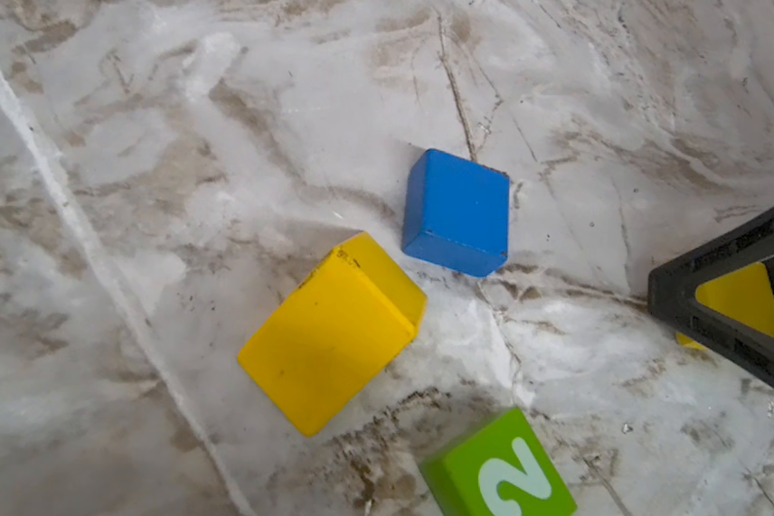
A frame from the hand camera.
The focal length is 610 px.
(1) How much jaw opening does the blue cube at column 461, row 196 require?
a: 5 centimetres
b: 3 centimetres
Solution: b: 3 centimetres
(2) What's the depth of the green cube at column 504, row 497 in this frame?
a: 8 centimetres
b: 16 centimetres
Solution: b: 16 centimetres
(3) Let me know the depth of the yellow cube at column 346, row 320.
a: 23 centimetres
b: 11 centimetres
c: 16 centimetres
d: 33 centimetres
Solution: c: 16 centimetres
